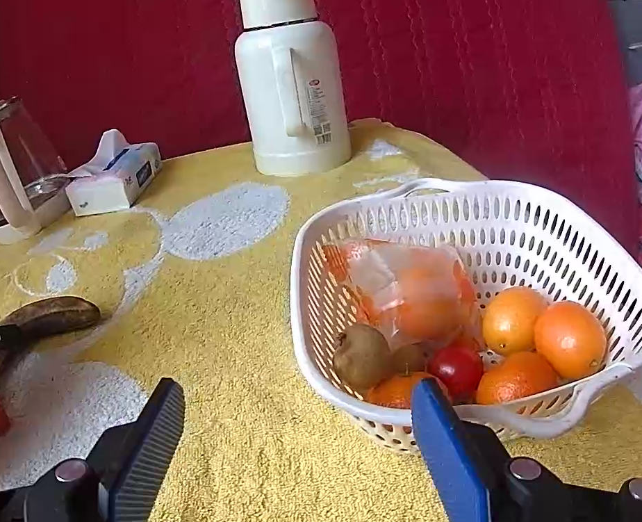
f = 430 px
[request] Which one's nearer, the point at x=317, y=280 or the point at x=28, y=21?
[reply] point at x=317, y=280
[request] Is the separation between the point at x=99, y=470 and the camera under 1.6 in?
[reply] No.
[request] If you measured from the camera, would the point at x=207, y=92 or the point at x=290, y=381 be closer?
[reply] point at x=290, y=381
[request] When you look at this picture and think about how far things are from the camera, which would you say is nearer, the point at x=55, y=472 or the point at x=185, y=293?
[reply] point at x=55, y=472
